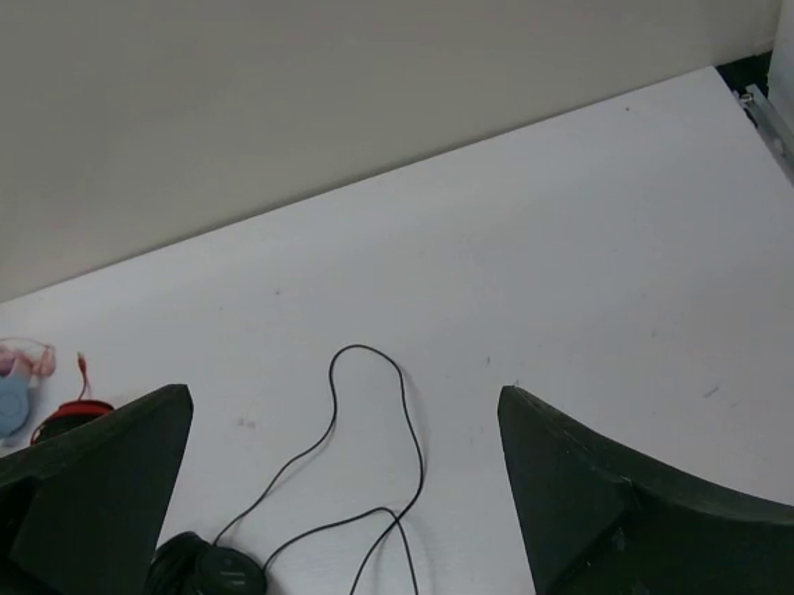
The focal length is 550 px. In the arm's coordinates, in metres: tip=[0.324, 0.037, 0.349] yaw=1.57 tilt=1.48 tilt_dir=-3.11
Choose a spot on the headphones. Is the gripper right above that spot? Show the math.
Headphones: pixel (216, 581)
Where the gripper would land: (536, 587)
Error right in the picture ≈ -0.250 m
Error up in the picture ≈ 0.011 m
Picture right, in the arm's axes = (cos(yaw), sin(yaw)) = (cos(1.57), sin(1.57)) = (0.001, 1.000)
Picture up, in the arm's axes = (-sin(yaw), cos(yaw)) = (-1.000, 0.001)
Move = error right × picture right + error up × picture up = -0.250 × (0.001, 1.000) + 0.011 × (-1.000, 0.001) = (-0.011, -0.250) m
New position = tip + move = (0.324, 0.037) + (-0.011, -0.250) = (0.313, -0.213) m
Distance to move = √((-0.011)² + (-0.250)²) = 0.250 m
Lined up (within 0.02 m)? 0.250 ≥ 0.02, so no
